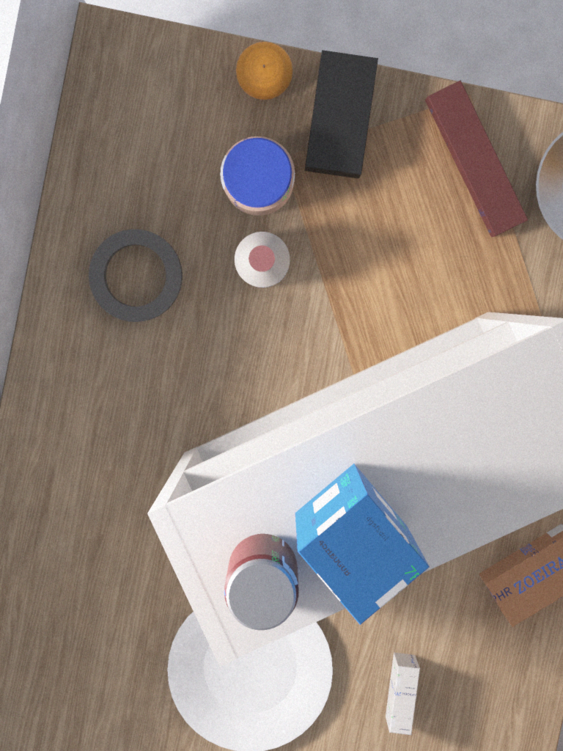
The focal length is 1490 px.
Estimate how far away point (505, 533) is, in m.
1.339
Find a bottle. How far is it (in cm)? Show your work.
Position in the image: (262, 259)
Opposite edges: (234, 259), (289, 259)
Apparent size = 289 − 234 = 55 px
Actual size ≈ 6.3 cm
Depth = focal length × actual size ÷ apparent size = 1490 × 6.3 ÷ 55 = 170.7 cm
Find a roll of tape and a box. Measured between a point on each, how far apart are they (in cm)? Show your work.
Roll of tape: pixel (102, 264), depth ≈ 182.0 cm
Box: pixel (476, 158), depth ≈ 179.9 cm
Gap in the image plane ≈ 47.1 cm
Depth gap = 182.0 − 179.9 = 2.1 cm
Distance = √(gap in the image plane² + depth gap²) = √(47.1² + 2.1²) = 47.1 cm
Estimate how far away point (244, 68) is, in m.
1.776
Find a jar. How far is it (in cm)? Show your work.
Position in the image: (262, 581)
Opposite edges: (225, 582), (297, 582)
Apparent size = 297 − 225 = 72 px
Actual size ≈ 6.0 cm
Depth = focal length × actual size ÷ apparent size = 1490 × 6.0 ÷ 72 = 124.2 cm
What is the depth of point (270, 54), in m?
1.771
